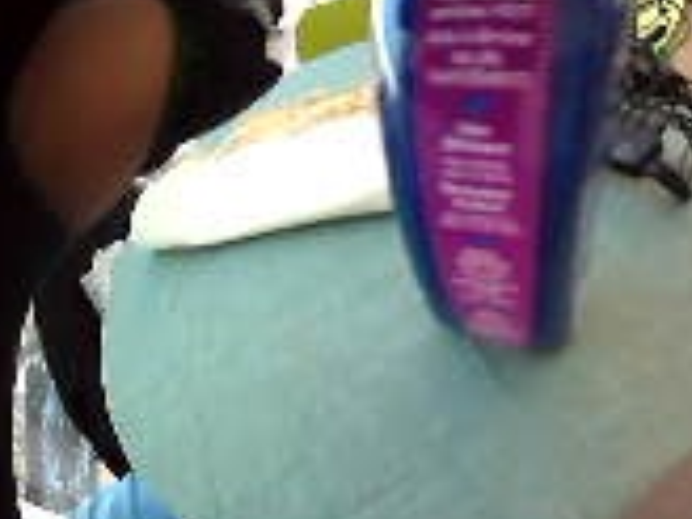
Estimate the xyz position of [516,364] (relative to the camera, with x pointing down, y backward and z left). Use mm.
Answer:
(55, -157, -86)

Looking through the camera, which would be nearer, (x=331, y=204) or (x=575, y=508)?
(x=575, y=508)

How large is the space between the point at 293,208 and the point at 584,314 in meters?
0.233

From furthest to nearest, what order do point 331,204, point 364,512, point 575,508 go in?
point 331,204 → point 364,512 → point 575,508

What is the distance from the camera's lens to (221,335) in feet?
0.813

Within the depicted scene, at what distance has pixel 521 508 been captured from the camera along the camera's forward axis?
0.114 meters

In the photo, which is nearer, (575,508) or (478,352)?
(575,508)

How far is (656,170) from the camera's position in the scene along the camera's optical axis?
17.3cm

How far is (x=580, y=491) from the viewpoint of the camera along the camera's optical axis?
0.348 ft

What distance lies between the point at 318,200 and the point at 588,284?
21.1 centimetres

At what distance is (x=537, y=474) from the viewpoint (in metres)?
0.120

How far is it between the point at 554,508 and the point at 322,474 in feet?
0.387

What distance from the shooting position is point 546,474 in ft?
0.388

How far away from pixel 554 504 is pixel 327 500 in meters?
0.114

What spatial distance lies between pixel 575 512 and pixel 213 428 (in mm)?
215

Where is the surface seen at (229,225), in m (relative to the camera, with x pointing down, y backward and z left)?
(-0.032, -0.317, 0.109)

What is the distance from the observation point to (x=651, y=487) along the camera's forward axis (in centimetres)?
9.0

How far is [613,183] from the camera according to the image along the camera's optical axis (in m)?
0.211

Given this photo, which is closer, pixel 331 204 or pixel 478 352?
pixel 478 352

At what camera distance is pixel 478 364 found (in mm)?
165

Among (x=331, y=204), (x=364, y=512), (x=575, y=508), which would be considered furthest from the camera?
(x=331, y=204)

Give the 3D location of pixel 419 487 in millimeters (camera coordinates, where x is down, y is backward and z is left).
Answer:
(106, -138, -26)

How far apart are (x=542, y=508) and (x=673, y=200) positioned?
0.251 meters
